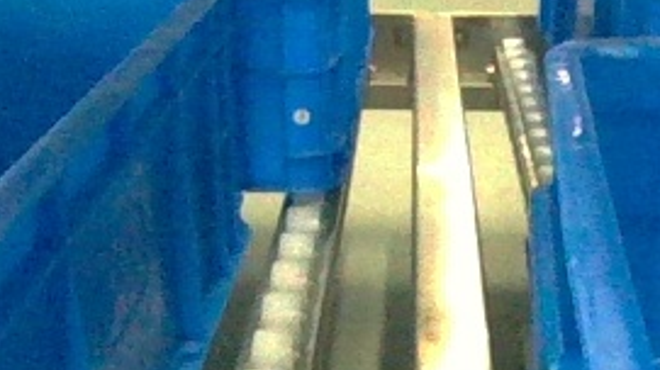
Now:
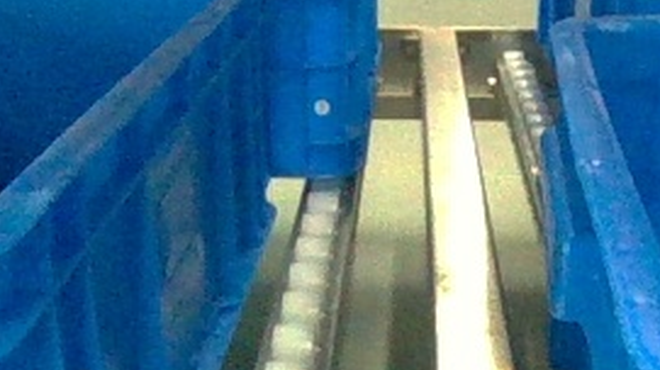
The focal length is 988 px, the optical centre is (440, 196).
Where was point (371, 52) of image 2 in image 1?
[359, 47]
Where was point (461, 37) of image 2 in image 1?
[458, 23]
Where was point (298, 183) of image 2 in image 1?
[277, 198]
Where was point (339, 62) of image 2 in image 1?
[321, 67]
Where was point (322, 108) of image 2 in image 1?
[302, 117]
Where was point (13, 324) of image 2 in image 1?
out of view
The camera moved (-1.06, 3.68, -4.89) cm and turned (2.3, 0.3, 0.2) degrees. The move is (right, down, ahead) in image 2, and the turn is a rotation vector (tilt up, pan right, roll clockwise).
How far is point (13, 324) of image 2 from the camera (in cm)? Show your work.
In image 1: out of view, so can't triangulate
Depth by eye ≈ 23.9 cm
